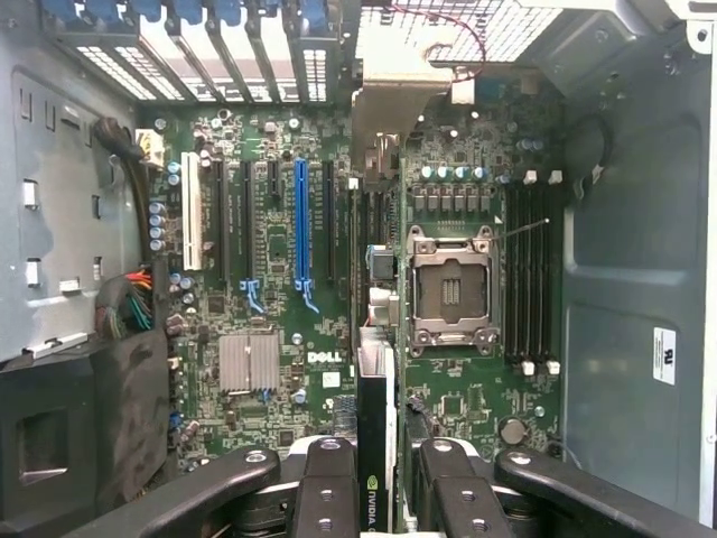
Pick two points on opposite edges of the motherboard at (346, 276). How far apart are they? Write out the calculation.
Physical span ~ 30.2 cm
Edges: (172, 283), (559, 269)
Span in pixels = sqrt((559 - 172)**2 + (283 - 269)**2) = 387 px
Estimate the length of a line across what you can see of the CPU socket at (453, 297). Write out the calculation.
Physical span ~ 8.3 cm
Edges: (452, 238), (454, 345)
Span in pixels = sqrt((454 - 452)**2 + (345 - 238)**2) = 107 px
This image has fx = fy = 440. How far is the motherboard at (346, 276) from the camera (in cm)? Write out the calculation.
Depth = focal length * physical span / span in pixels = 440 * 30.2 / 387 = 34.3 cm
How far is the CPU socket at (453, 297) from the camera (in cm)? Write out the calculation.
Depth = focal length * physical span / span in pixels = 440 * 8.3 / 107 = 34.1 cm
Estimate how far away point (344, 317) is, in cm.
34.3
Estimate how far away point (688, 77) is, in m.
0.22
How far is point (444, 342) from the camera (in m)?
0.34
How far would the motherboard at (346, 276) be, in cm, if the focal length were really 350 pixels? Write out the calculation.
Depth = focal length * physical span / span in pixels = 350 * 30.2 / 387 = 27.3 cm
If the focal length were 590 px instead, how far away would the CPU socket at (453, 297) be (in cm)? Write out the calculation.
Depth = focal length * physical span / span in pixels = 590 * 8.3 / 107 = 45.8 cm
